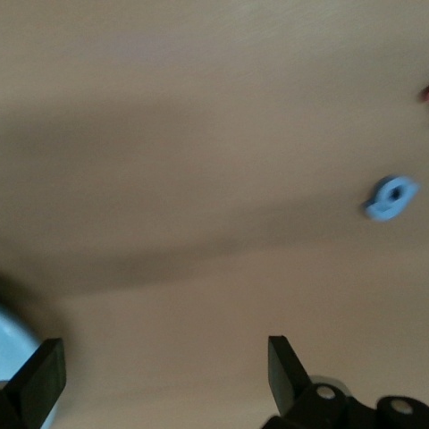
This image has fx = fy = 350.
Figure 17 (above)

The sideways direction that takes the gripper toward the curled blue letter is right.
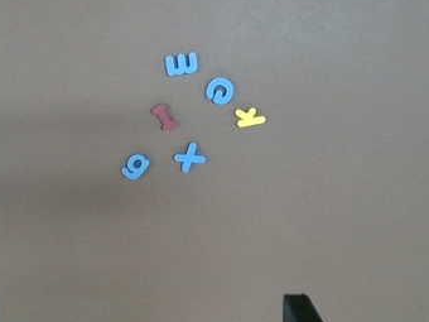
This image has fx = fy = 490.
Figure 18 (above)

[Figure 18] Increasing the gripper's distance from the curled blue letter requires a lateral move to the right.
